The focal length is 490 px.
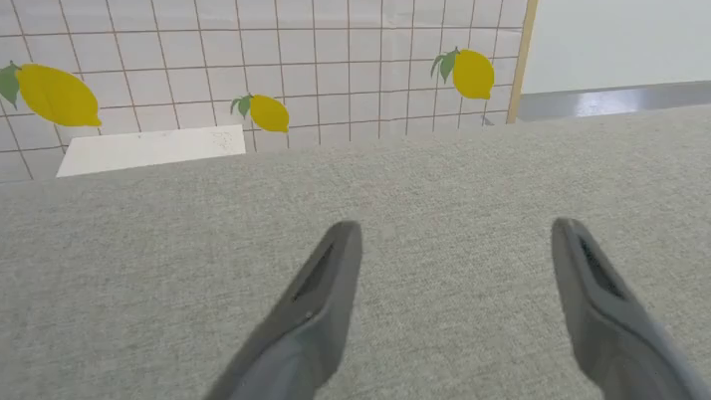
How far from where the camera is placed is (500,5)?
74.1cm

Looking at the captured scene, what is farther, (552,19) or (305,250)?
(552,19)

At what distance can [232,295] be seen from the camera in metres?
0.167

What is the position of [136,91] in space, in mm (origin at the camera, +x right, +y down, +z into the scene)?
(-288, -147, 703)

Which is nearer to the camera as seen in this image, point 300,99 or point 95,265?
point 95,265

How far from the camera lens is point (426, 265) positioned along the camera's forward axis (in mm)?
175

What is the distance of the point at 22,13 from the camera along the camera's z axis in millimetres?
624

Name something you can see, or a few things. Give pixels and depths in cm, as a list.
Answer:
- lemon-print tiled wall (151, 11): 65.2 cm

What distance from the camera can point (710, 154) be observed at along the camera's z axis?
9.80 inches

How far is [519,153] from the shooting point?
0.828 ft

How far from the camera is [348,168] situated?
0.241 m

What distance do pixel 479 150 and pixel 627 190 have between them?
78mm

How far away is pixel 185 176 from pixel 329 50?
20.92 inches

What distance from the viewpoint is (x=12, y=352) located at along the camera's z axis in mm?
151

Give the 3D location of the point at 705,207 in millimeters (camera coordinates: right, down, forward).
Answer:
(163, 3, 202)

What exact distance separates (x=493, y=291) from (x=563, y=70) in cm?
105.2

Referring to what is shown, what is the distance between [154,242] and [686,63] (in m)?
1.376
